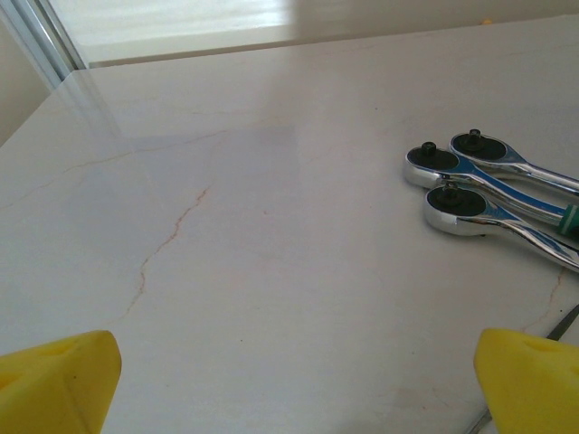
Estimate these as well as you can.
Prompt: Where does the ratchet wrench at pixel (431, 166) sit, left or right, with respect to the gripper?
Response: right

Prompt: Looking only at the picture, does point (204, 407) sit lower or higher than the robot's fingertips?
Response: lower

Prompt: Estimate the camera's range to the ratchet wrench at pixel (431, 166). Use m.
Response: 0.207 meters

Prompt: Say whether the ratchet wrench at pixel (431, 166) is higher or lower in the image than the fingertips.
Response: higher

